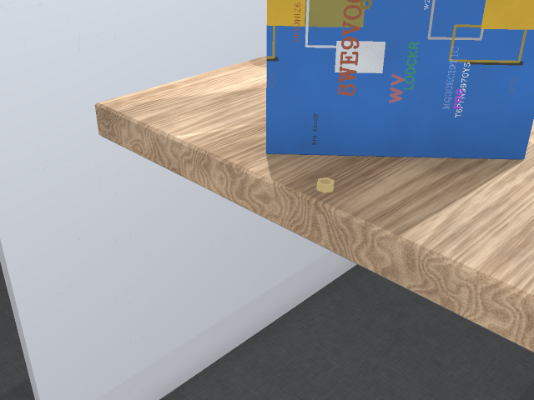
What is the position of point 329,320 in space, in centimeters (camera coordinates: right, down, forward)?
(13.3, 25.9, 129.5)

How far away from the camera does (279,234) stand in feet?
3.92

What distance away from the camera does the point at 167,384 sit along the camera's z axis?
3.614 ft

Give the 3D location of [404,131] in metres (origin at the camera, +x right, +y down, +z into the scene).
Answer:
(0.089, -0.045, 0.392)

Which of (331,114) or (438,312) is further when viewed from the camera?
(438,312)

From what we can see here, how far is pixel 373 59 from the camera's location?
14.56 inches

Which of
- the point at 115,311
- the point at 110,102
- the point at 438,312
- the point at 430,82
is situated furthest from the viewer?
the point at 438,312

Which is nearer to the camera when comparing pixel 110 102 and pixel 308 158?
pixel 308 158

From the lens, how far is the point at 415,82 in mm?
376

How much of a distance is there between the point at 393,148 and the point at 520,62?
0.09 m

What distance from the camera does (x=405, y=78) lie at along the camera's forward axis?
14.76 inches

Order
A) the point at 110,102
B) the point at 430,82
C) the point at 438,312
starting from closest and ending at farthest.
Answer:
the point at 430,82 < the point at 110,102 < the point at 438,312

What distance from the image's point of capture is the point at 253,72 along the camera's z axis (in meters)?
0.56

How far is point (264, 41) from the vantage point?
3.205ft

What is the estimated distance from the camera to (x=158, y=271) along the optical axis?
98.2 centimetres

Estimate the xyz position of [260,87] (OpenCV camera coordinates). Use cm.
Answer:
(-0.5, -9.7, 52.4)

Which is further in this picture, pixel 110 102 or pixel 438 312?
pixel 438 312

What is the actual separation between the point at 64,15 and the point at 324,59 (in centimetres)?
46.3

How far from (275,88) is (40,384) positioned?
696 mm

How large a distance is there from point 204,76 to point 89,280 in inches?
17.84

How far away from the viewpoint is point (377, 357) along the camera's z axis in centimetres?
119.7

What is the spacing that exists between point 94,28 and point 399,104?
1.636ft

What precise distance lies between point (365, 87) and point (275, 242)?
0.83m
